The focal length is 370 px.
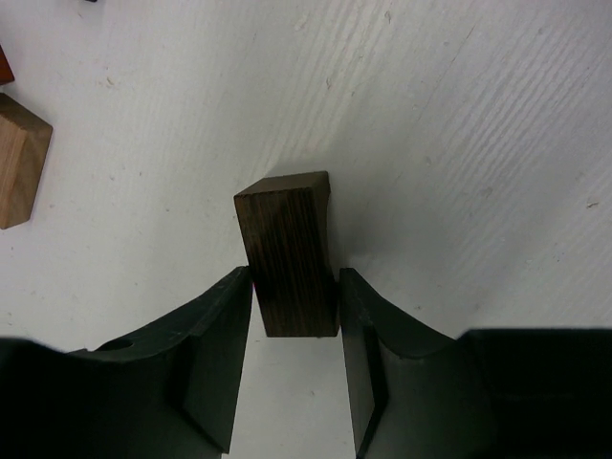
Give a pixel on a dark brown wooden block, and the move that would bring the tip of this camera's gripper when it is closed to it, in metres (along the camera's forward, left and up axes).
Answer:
(285, 249), offset (-0.012, 0.002, 0.018)

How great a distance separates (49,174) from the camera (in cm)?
19.1

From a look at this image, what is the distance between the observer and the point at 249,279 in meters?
0.142

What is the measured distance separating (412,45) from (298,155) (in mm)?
60

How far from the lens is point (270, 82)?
0.498ft

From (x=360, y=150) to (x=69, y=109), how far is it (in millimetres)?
140

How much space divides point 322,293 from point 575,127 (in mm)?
107

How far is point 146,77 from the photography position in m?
0.163

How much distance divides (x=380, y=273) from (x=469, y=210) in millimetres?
46

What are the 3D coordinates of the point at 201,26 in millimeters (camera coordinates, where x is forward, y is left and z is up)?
(151, 45, 84)

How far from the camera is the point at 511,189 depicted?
0.463ft

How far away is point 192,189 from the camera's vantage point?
0.572ft

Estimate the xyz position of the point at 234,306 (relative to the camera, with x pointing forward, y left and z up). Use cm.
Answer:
(11.7, 2.4, -2.3)

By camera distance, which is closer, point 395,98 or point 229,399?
point 229,399

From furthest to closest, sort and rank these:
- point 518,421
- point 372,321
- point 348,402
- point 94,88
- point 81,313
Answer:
point 81,313 → point 348,402 → point 94,88 → point 372,321 → point 518,421

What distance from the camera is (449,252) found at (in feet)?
0.509

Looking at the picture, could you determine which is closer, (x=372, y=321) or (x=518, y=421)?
(x=518, y=421)

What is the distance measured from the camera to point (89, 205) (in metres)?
0.191
